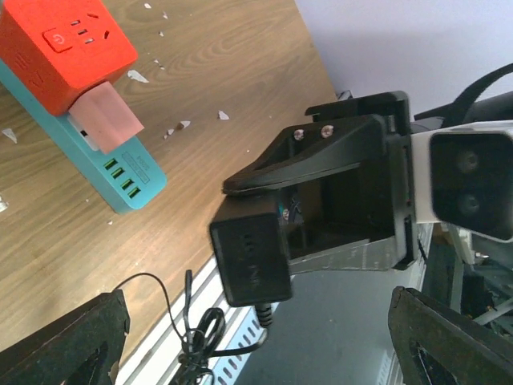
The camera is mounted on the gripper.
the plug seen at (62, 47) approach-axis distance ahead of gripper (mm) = 144
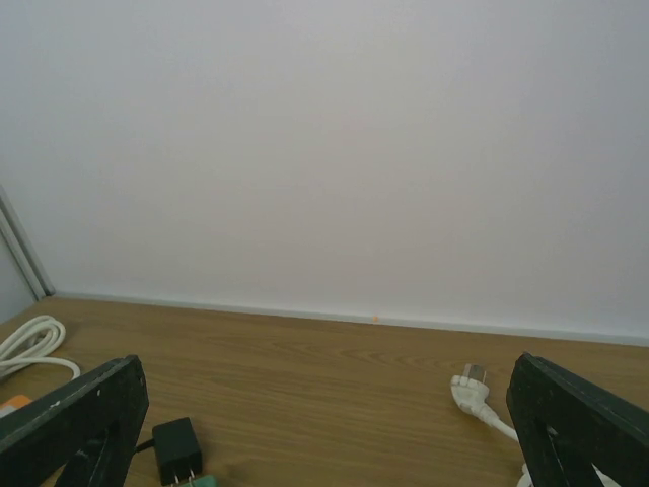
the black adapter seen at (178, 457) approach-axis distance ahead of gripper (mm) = 154
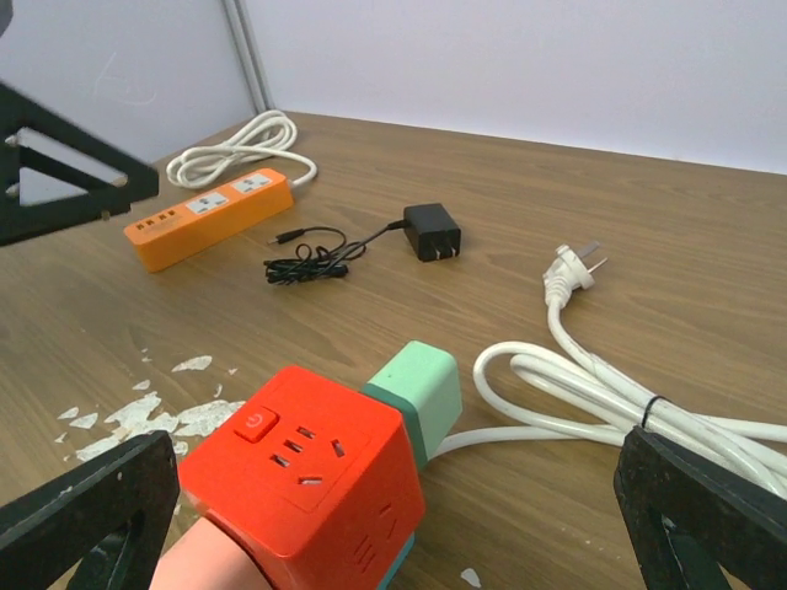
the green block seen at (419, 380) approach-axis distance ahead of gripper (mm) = 88
